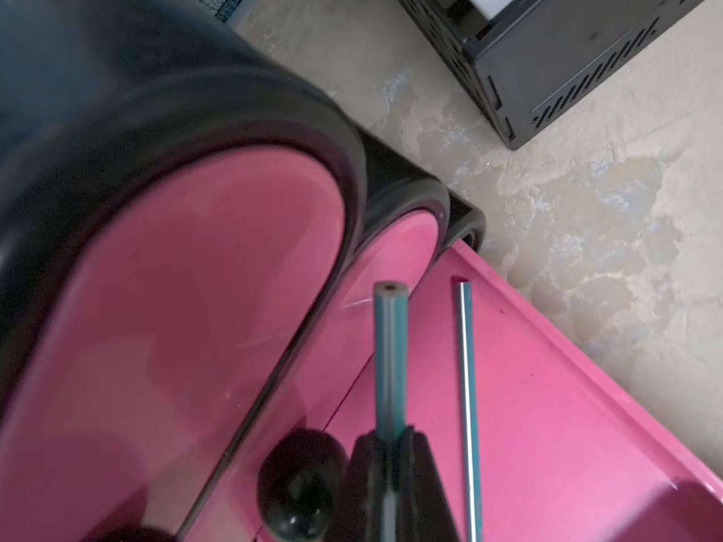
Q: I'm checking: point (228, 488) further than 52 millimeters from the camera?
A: yes
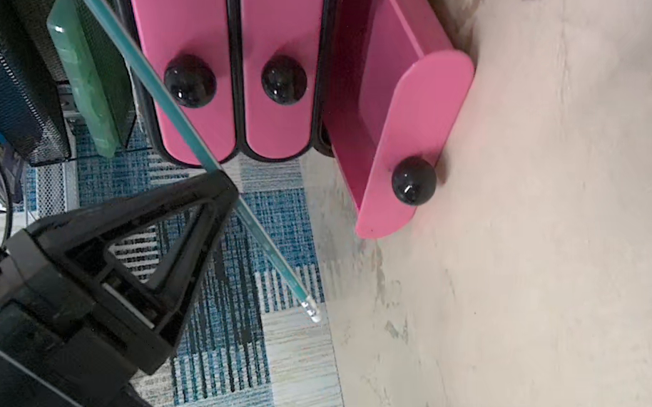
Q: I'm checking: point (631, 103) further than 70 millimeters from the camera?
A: yes
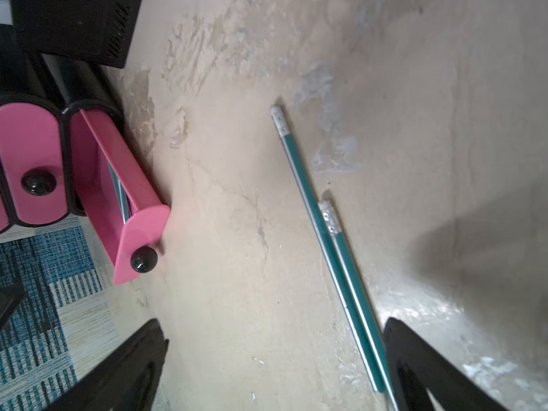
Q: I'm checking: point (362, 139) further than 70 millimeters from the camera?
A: yes
